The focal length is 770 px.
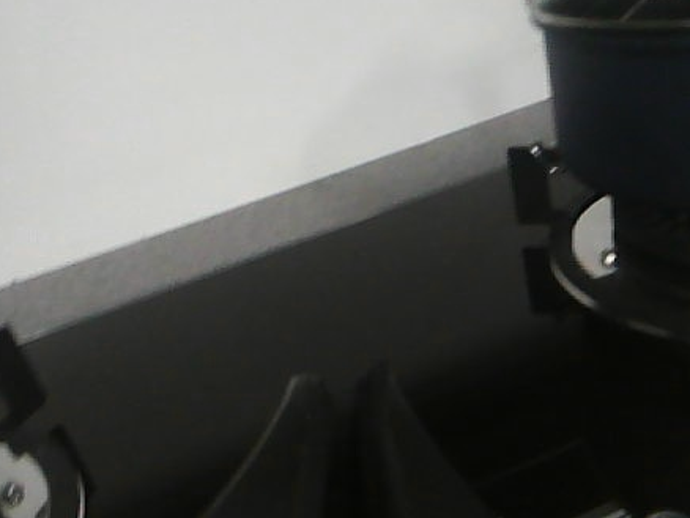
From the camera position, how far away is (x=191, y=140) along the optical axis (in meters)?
0.56

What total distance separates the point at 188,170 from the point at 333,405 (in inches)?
18.95

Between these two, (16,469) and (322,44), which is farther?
(322,44)

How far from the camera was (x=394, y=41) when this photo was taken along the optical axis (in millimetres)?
582

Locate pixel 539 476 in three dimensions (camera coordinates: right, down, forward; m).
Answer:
(0.075, 0.083, 0.306)

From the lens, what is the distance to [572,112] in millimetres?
340

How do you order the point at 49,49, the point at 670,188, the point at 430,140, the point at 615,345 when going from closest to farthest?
the point at 670,188, the point at 615,345, the point at 49,49, the point at 430,140

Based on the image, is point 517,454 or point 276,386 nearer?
point 517,454

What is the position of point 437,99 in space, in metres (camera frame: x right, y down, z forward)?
(0.074, -0.128, 0.615)

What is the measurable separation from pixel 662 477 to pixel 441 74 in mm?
389

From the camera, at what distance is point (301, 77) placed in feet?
1.86

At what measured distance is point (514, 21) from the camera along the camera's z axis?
23.93 inches

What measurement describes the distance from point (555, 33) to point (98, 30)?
1.041 feet

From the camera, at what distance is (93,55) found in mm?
512

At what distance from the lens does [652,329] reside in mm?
354

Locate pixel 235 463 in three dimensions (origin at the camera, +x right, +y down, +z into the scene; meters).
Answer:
(-0.049, 0.091, 0.352)

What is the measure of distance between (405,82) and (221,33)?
0.15 metres

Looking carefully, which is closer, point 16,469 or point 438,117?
point 16,469

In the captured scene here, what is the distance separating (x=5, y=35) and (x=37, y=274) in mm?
168

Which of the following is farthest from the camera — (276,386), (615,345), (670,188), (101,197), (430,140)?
(430,140)

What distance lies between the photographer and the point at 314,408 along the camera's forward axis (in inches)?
4.04

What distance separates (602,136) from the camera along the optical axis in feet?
1.07

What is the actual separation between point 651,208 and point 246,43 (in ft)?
1.05
